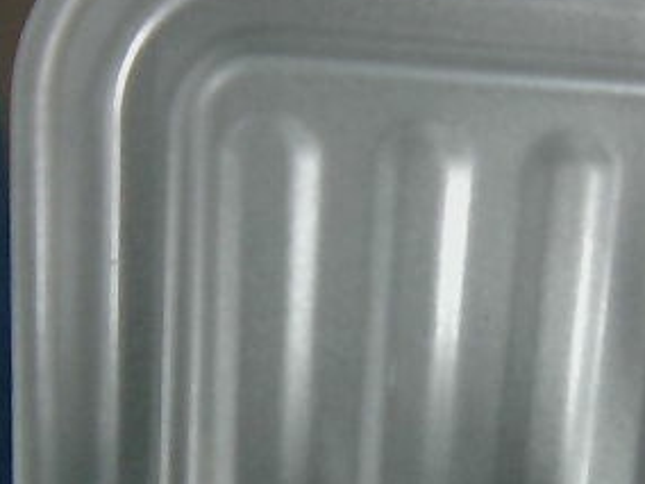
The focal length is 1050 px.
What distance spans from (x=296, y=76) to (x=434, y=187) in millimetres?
23

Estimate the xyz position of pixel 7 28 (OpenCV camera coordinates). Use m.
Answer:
(-0.039, -0.027, 0.142)

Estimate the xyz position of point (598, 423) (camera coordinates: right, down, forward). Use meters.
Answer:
(0.039, 0.025, 0.143)

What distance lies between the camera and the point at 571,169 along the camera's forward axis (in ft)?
0.459

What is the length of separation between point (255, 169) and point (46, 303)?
0.031 meters

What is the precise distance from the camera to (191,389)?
14.4cm

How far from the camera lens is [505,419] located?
0.144 m

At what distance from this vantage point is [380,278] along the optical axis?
5.59 inches

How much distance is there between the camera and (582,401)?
0.469 feet

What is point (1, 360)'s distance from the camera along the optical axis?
0.481 feet

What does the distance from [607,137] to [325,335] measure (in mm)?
46

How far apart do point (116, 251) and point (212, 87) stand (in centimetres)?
2.4

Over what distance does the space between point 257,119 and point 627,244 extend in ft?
0.172

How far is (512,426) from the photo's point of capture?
0.144 metres

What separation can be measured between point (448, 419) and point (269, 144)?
0.146ft

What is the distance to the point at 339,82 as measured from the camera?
14.0 cm

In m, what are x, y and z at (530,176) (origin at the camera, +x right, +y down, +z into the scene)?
(0.028, -0.009, 0.140)

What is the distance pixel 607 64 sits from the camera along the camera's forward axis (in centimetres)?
13.8
